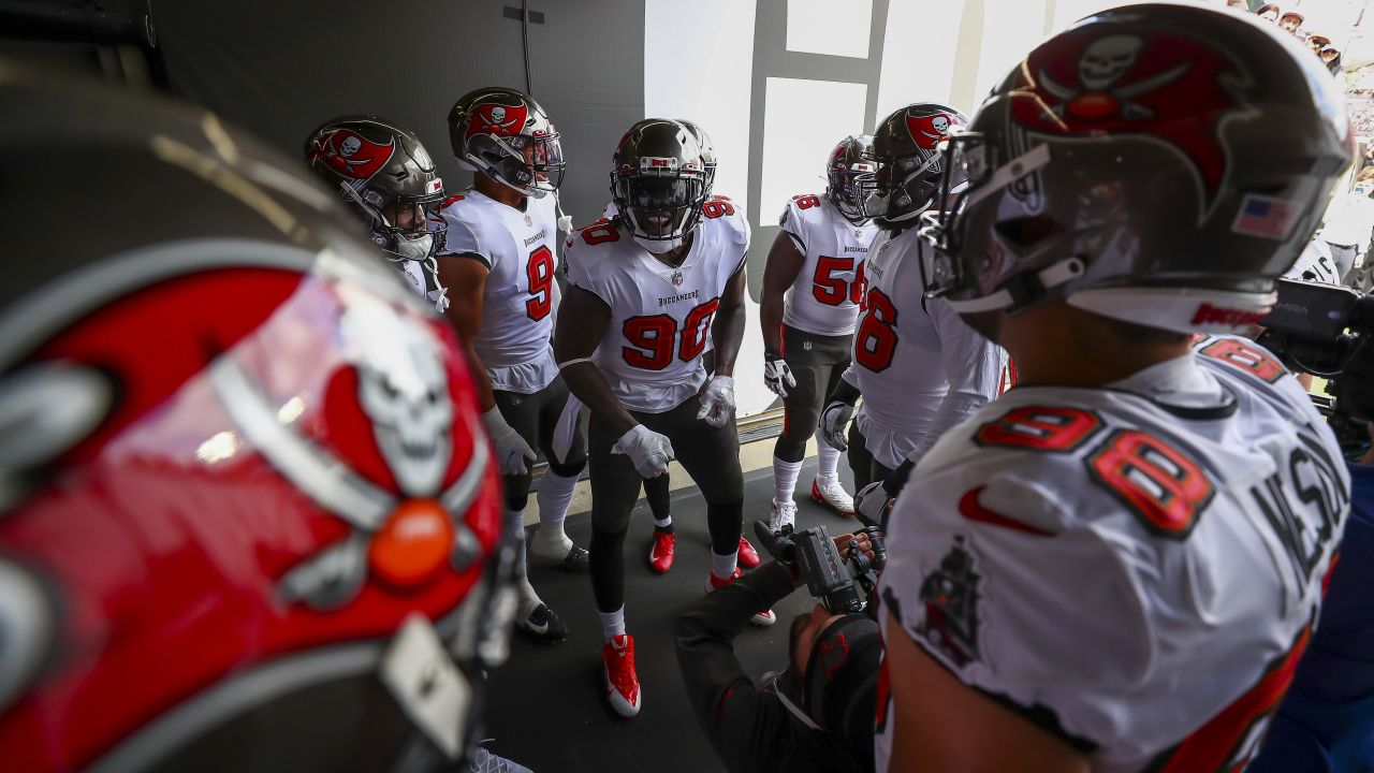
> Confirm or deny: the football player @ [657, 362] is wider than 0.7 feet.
yes
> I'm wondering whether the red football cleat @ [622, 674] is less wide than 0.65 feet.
yes
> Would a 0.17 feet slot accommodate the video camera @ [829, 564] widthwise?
no
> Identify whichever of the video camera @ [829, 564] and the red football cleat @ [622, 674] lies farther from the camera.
the red football cleat
